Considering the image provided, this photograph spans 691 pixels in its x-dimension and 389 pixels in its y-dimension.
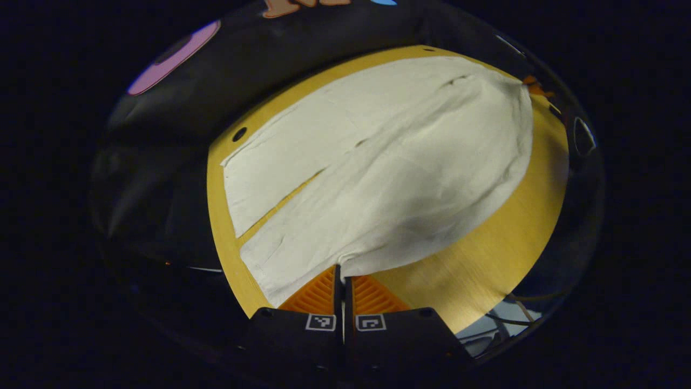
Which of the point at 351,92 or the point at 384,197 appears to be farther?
the point at 351,92

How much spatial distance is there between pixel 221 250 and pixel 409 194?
283mm

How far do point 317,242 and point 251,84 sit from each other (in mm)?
441

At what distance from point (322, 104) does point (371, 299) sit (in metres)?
0.30

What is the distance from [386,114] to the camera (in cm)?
21.0

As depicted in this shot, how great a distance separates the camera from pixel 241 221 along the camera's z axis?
0.700 ft

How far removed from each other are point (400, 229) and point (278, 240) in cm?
13.8

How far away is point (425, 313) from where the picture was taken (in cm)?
5.7

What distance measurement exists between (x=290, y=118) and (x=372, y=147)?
16.7 centimetres

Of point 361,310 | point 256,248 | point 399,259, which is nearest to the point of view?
point 361,310

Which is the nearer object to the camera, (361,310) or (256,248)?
(361,310)

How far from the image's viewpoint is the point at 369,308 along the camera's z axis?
7.6cm

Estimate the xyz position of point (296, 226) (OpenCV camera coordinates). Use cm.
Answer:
(-5.6, 3.8, 19.0)

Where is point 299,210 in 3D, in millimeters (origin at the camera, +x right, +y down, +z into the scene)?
(-53, 18, 195)

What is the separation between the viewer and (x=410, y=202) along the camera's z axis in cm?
16.7

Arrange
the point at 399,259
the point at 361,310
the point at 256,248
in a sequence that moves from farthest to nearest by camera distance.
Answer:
the point at 256,248, the point at 399,259, the point at 361,310

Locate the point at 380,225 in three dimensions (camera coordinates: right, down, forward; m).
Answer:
(0.035, 0.031, 0.164)

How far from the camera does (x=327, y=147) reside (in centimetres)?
21.5

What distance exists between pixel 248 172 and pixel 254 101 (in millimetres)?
281

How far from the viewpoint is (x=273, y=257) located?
0.604 feet

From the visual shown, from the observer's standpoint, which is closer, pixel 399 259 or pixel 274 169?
pixel 399 259

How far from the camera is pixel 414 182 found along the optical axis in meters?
0.17

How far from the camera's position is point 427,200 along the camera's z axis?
16.2 centimetres
